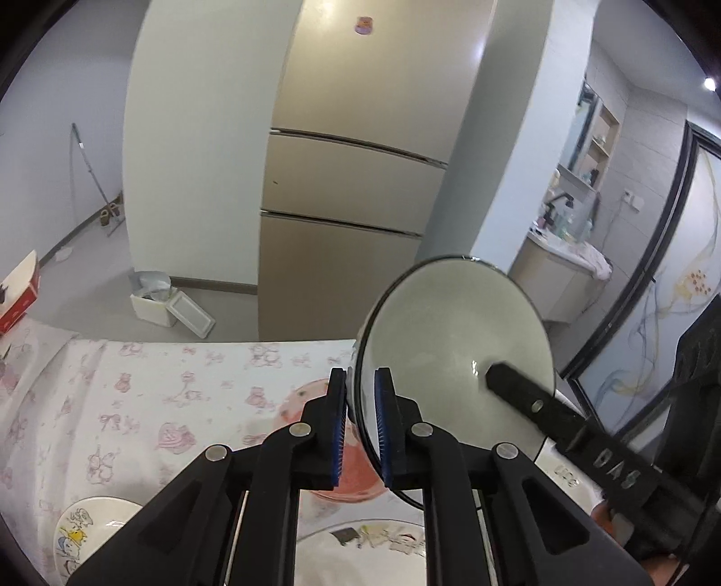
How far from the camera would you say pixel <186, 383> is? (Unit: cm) Roughly 28.0 cm from the viewpoint.
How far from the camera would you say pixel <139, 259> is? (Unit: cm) Roughly 124.3 cm from the viewpoint.
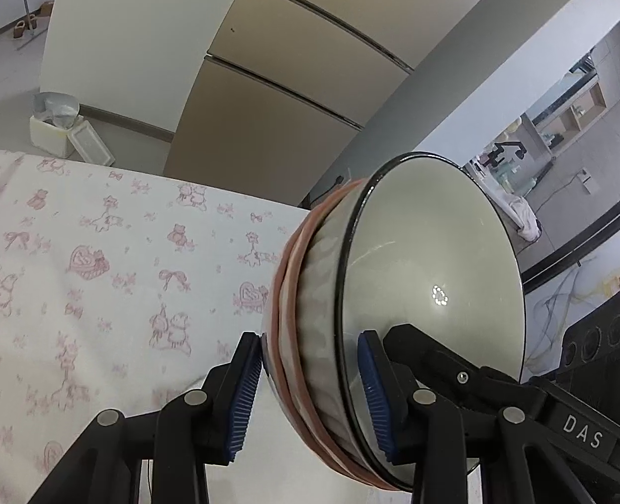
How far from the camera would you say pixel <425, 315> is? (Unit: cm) Roughly 15.5 cm from the viewpoint.
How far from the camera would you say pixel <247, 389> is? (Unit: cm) Roughly 8.7 cm from the viewpoint.
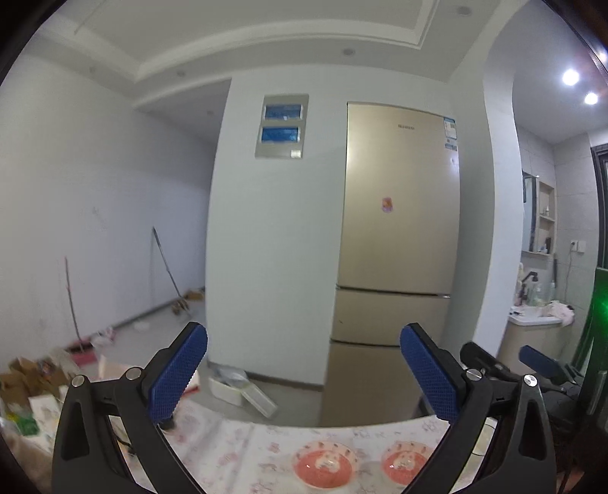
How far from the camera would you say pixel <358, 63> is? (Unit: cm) Roughly 123.2 cm from the viewpoint.
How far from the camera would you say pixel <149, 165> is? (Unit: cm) Roughly 209.0 cm from the viewpoint.
